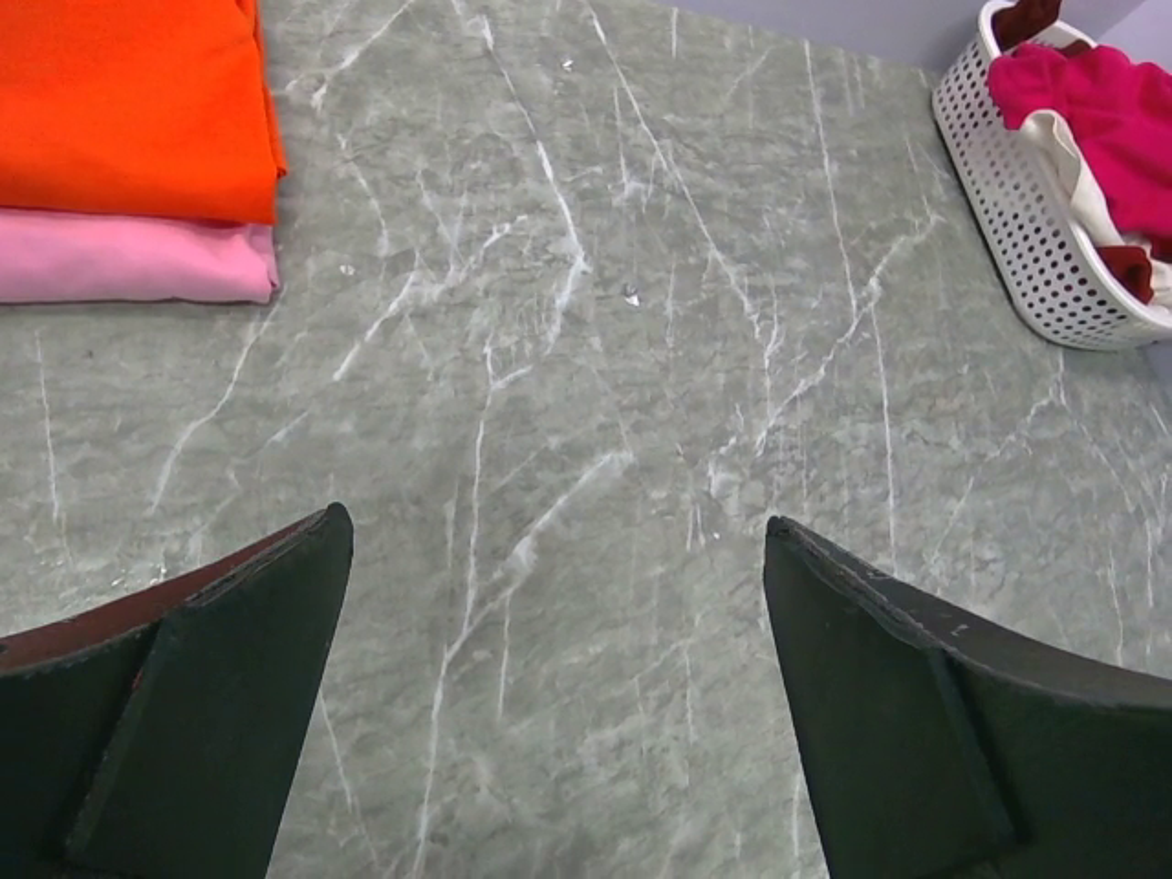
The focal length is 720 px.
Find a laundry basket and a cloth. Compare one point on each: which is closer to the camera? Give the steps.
Laundry basket: at (1064, 292), depth ≈ 59.6 cm
Cloth: at (63, 257), depth ≈ 29.9 cm
Comparison: 29.9 < 59.6
Closer: cloth
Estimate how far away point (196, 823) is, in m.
0.092
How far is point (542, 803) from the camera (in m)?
0.329
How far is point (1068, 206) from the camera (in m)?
0.561
